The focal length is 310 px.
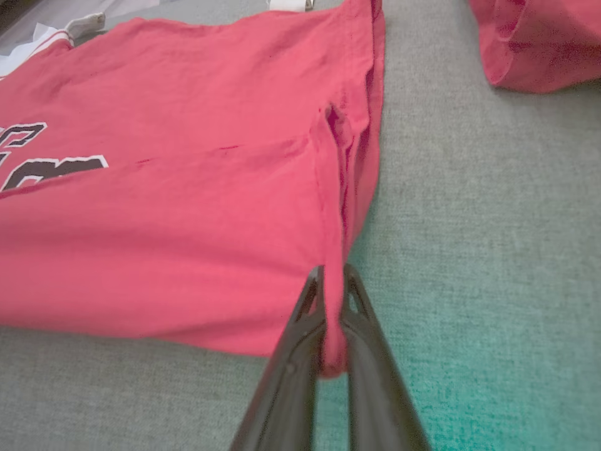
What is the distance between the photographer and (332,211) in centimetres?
11.7

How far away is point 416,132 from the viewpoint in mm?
146

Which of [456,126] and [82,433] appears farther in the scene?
[456,126]

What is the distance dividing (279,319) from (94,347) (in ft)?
0.277

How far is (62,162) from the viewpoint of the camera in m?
0.190

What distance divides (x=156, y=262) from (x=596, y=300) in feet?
0.554

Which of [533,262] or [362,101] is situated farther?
[362,101]

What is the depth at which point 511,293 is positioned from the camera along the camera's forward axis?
101 millimetres

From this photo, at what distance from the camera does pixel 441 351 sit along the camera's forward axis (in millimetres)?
99

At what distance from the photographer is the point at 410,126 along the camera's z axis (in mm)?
149

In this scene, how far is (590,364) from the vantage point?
0.085 meters

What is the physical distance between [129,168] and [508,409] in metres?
0.192

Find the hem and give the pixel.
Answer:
(332, 312)

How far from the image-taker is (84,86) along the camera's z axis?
0.745 feet

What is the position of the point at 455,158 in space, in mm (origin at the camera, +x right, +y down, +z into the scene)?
(69, -30, 134)

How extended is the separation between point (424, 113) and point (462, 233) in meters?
0.068

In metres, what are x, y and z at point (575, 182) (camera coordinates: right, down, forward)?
(0.113, -0.018, 0.116)

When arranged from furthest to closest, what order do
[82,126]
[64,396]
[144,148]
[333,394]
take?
[82,126] > [144,148] > [64,396] > [333,394]
